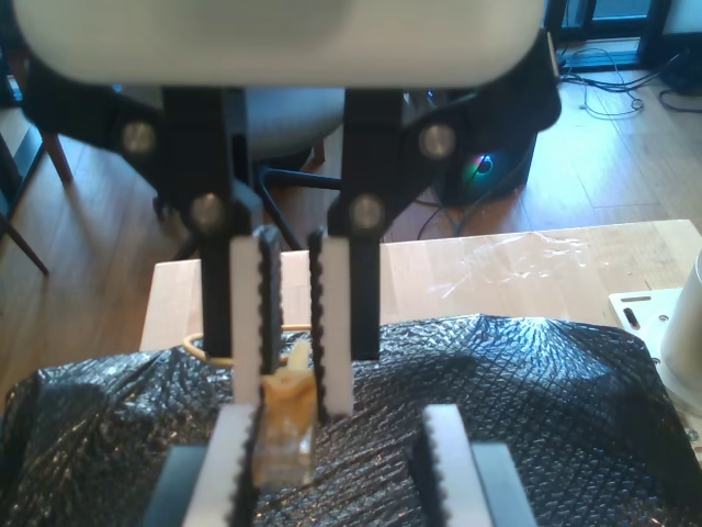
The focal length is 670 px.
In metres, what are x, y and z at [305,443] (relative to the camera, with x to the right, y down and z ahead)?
(-0.008, 0.031, 0.118)

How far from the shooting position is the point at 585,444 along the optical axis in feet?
1.546

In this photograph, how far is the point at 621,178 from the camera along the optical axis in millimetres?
2143

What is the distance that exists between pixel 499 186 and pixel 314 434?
2.004 m

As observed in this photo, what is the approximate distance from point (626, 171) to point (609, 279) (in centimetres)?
162.6

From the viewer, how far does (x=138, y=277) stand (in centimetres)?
182.3

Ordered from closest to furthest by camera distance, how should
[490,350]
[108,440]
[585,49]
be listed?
[108,440] < [490,350] < [585,49]

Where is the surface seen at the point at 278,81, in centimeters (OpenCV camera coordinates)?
(-1.1, -2.8, 10.0)

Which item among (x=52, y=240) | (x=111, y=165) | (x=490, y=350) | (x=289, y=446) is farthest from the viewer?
(x=111, y=165)

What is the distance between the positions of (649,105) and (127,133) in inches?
103.27

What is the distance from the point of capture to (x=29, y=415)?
52.0 cm

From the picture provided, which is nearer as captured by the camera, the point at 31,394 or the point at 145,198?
the point at 31,394

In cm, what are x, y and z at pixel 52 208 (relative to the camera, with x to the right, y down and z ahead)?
(-90.8, -18.3, 204.0)

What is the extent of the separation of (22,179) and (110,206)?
336 millimetres

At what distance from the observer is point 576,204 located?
206.4cm

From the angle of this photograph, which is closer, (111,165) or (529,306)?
(529,306)

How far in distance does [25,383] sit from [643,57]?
271.3cm

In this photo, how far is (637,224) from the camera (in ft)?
2.518

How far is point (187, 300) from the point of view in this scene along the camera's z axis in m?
0.709

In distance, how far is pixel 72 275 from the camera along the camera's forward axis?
6.026 ft

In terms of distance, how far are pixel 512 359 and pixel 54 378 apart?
366 mm

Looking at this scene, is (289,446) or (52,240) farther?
(52,240)

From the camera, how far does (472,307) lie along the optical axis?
0.681m
